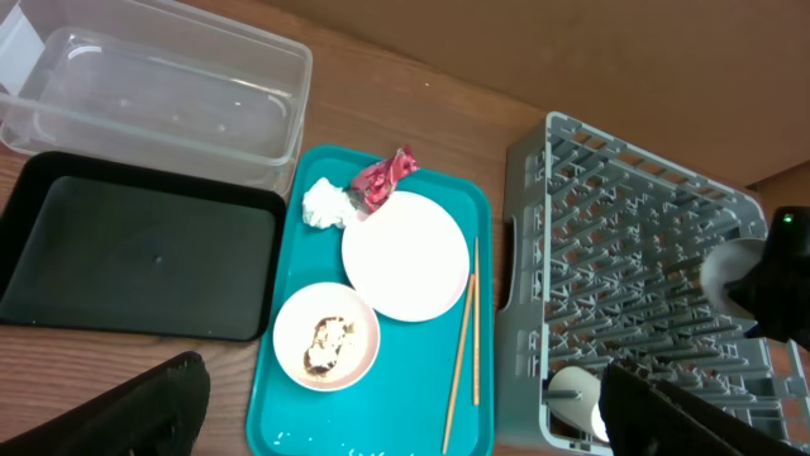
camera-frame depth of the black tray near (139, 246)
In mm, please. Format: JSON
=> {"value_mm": 468}
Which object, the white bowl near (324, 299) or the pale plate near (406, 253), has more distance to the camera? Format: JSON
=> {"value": "pale plate"}
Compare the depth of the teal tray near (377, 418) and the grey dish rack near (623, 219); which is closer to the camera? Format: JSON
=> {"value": "teal tray"}
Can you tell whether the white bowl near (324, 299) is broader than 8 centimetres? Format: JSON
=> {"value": true}
